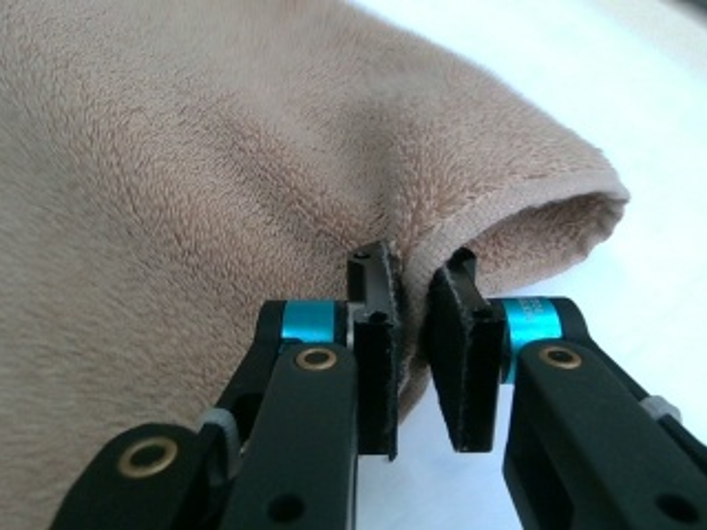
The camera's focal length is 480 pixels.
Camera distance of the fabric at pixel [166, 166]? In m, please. 0.168 meters
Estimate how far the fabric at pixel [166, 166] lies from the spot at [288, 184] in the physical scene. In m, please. 0.044 meters
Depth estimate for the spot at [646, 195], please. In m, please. 0.185 meters
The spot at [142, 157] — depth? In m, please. 0.169 meters
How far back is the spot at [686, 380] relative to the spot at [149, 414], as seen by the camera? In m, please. 0.036 meters
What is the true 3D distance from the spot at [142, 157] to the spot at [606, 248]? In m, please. 0.170 meters
